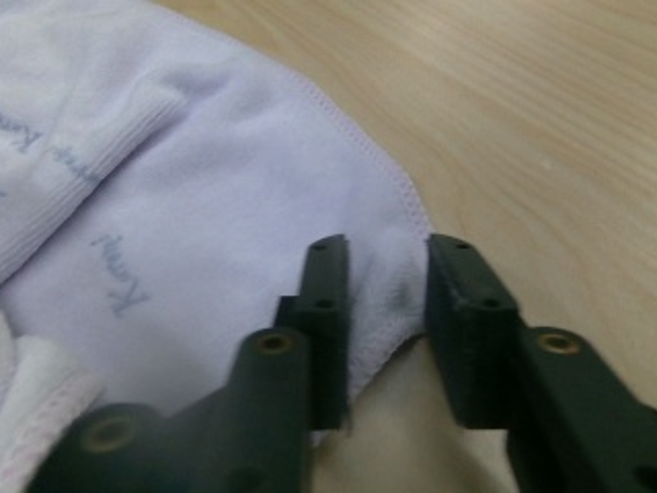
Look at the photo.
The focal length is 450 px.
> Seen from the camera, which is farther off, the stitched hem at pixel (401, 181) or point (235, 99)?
Point (235, 99).
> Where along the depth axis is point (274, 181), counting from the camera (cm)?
11.8 cm.
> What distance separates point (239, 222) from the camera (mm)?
110 mm.
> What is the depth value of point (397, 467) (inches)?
3.8 in.
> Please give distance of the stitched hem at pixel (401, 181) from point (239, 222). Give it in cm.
4.1 cm.
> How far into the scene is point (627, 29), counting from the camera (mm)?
166 mm.
